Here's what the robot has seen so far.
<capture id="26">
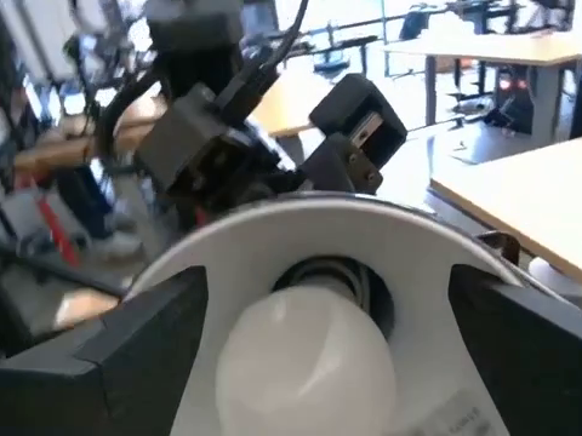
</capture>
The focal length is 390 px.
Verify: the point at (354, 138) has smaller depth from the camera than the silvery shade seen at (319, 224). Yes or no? no
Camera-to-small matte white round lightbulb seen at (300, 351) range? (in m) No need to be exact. 0.12
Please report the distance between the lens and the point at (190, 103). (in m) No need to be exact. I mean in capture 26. 0.22
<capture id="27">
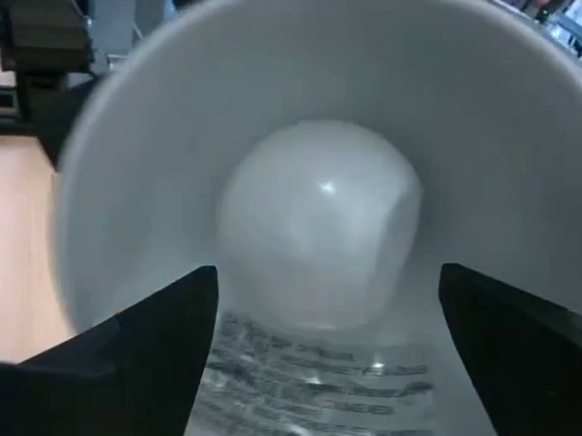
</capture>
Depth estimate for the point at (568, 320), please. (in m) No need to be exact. 0.07
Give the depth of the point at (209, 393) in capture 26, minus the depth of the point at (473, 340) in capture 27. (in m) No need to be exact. 0.04
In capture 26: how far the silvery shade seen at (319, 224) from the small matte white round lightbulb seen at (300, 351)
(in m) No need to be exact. 0.04
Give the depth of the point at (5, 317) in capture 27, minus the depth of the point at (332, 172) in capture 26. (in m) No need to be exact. 0.13
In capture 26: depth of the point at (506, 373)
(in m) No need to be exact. 0.08
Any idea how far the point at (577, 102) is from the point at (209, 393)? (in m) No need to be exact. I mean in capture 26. 1.70
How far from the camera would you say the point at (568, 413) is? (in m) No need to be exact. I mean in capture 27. 0.06
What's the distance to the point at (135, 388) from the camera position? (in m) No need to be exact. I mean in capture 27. 0.06
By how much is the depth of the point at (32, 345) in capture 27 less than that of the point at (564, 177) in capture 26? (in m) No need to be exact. 0.55
